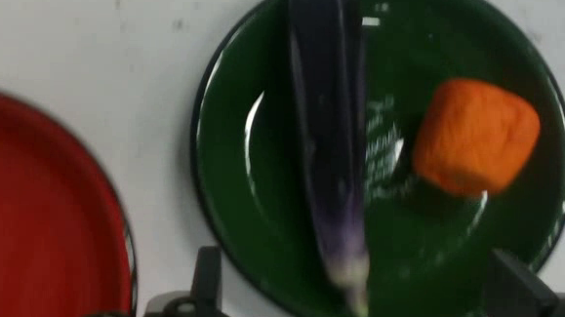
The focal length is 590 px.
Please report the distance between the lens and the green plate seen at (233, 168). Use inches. 14.0 in
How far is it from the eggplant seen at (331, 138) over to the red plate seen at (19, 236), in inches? 7.5 in
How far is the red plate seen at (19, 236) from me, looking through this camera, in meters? 0.349 m
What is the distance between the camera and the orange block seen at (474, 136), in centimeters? 31.3 cm
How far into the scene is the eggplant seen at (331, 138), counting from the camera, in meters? 0.315 m
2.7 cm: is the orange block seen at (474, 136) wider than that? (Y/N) Y
